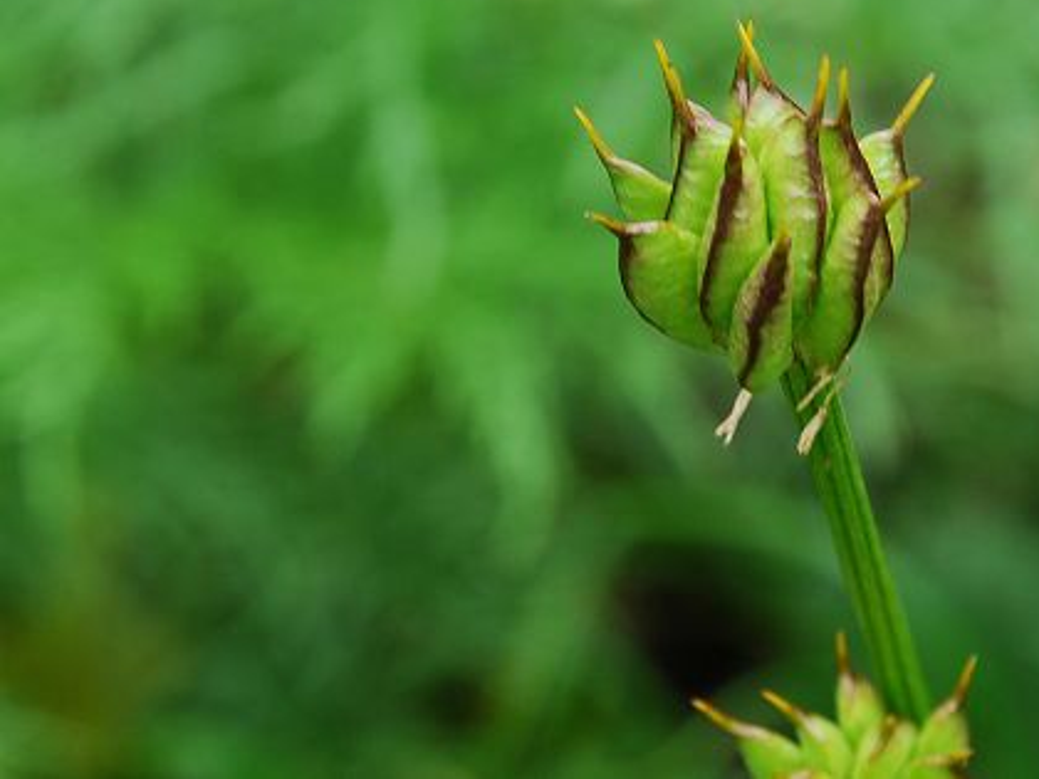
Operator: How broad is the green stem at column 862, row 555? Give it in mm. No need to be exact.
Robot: 2 mm
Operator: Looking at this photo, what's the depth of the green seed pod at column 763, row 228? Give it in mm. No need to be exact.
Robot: 130 mm
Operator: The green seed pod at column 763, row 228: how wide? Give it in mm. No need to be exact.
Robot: 13 mm
